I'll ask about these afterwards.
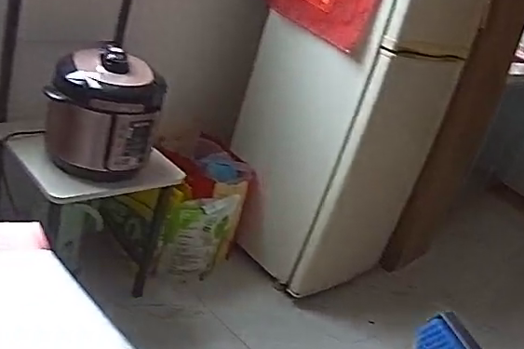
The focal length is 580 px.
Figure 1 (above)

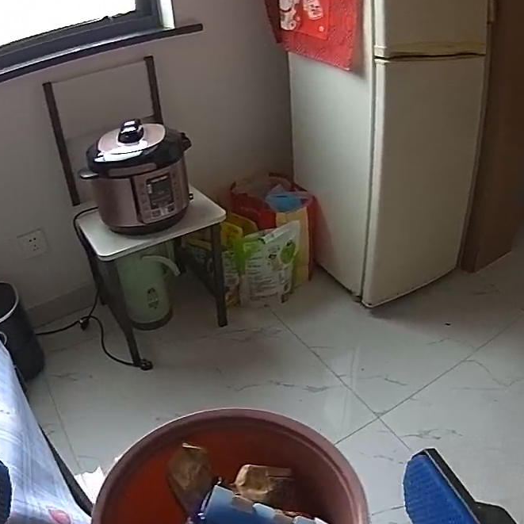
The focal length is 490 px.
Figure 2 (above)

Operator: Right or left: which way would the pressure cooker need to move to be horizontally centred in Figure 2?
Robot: right
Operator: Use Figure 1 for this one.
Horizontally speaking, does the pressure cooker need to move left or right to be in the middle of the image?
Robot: right
